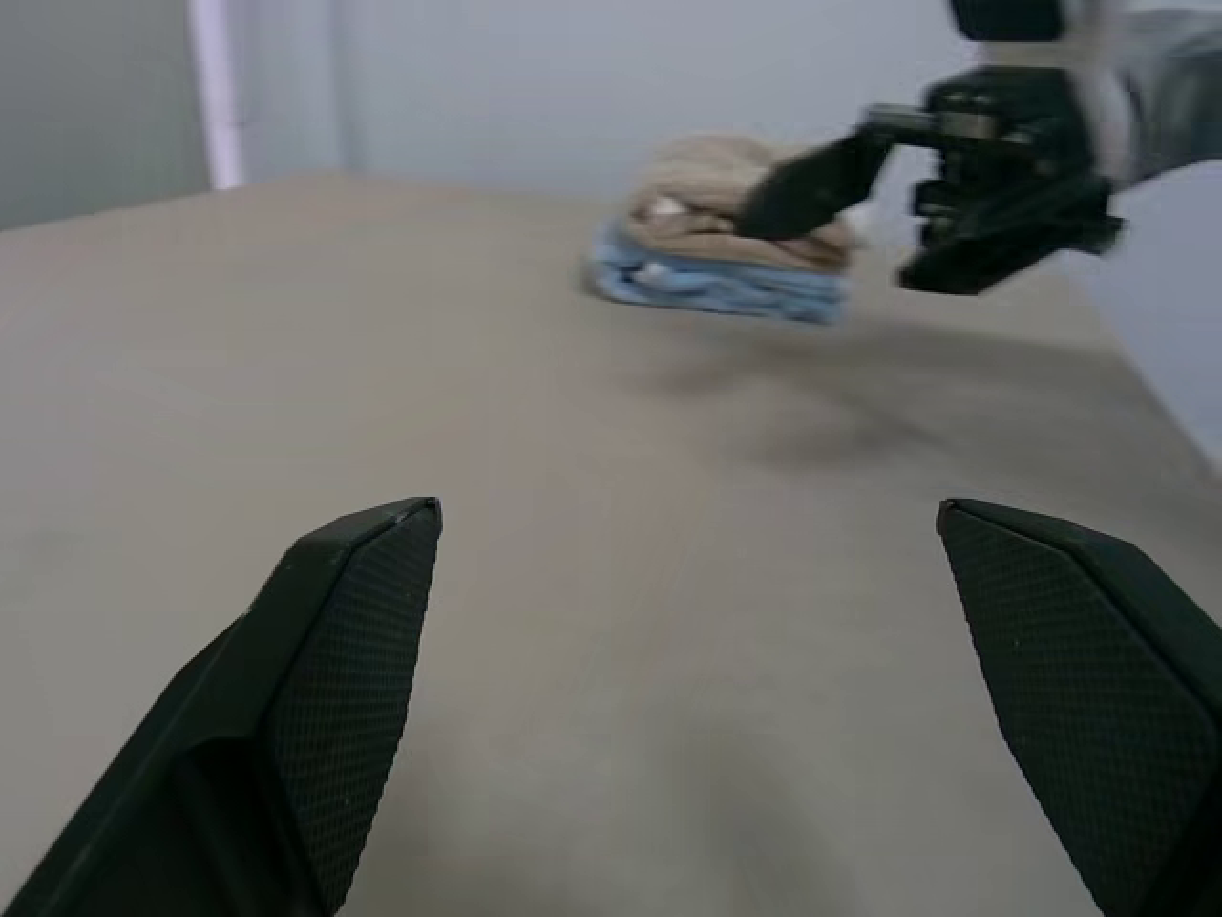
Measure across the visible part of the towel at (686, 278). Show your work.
Physical span ≈ 15.0 cm
Opposite edges: (593, 257), (840, 315)
Apparent span = √((840 - 593)² + (315 - 257)²) = 254 px
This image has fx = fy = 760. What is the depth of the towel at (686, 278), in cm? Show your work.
Distance from the camera = focal length × physical span / apparent span = 760 × 15.0 / 254 = 44.9 cm
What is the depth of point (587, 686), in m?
0.187
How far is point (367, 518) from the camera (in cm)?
8.7
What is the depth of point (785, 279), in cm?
43.2
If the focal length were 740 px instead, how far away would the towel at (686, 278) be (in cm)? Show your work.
Distance from the camera = focal length × physical span / apparent span = 740 × 15.0 / 254 = 43.7 cm
